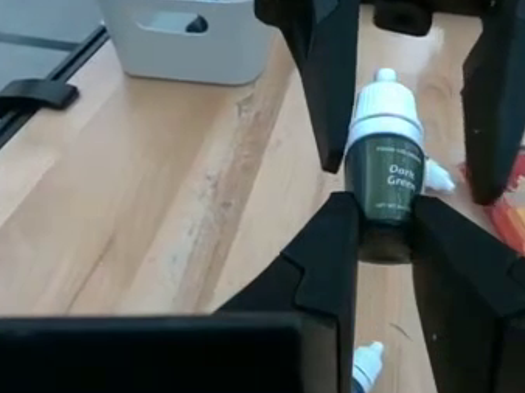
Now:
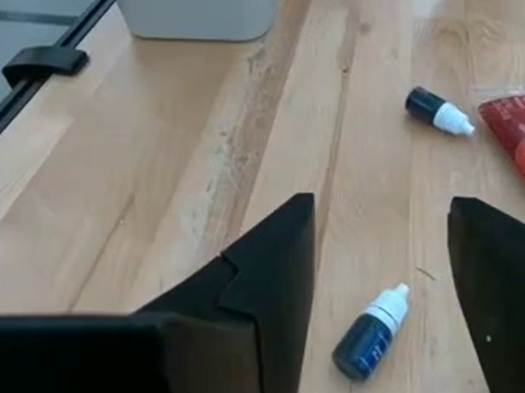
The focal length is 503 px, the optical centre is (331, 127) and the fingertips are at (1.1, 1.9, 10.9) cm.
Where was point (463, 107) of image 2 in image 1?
[444, 164]
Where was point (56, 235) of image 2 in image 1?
[33, 273]
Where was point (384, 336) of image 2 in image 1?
out of view
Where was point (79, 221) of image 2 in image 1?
[58, 260]
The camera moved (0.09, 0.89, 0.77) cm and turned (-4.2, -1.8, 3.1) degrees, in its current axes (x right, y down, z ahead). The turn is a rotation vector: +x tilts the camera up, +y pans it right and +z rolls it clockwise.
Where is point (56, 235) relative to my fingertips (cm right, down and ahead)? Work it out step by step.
Match in image 1: (33, 273)
Lens distortion: small, but the parallax is too slight for a reliable depth
Depth ~ 28.1 cm
Right of the camera ~ -15.5 cm
Down from the camera ~ 6.1 cm
Offset = (right, down, depth) - fingertips = (-15.5, 6.1, 28.1) - (1.1, 1.9, 10.9) = (-16.6, 4.2, 17.2) cm
Is that point where the fingertips would close? no
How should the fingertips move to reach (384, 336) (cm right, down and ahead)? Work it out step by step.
Match in image 1: out of view, so can't triangulate
Depth ~ 22.3 cm
Right of the camera = (x - centre x) * depth / focal length = (384 - 331) * 22.3 / 503 = 2.3 cm
Down from the camera = (y - centre y) * depth / focal length = (336 - 127) * 22.3 / 503 = 9.3 cm
Offset = (right, down, depth) - fingertips = (2.3, 9.3, 22.3) - (1.1, 1.9, 10.9) = (1.2, 7.4, 11.4) cm
Is that point where the fingertips would close? no
